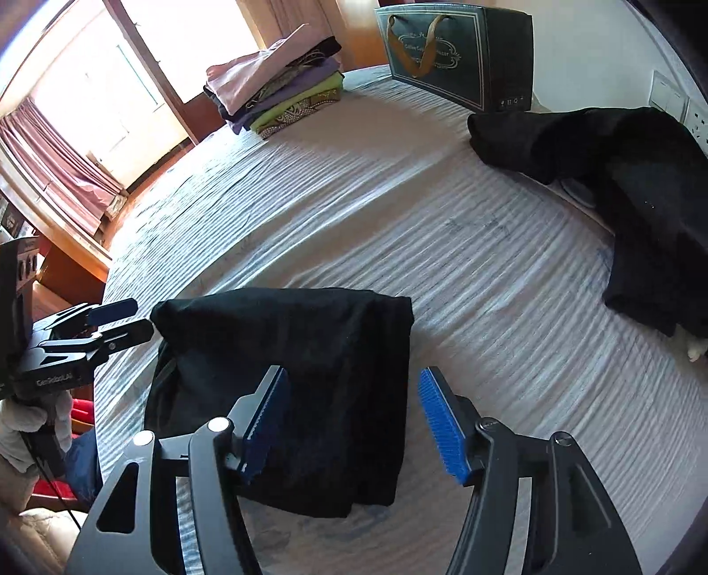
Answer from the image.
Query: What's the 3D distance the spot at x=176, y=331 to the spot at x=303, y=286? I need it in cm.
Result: 11.8
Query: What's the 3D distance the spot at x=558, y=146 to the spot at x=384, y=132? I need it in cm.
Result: 23.4
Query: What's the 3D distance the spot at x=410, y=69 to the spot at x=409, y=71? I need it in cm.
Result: 1.0
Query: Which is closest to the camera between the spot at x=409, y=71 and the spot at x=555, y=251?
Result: spot at x=555, y=251
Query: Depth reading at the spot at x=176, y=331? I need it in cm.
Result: 19.2
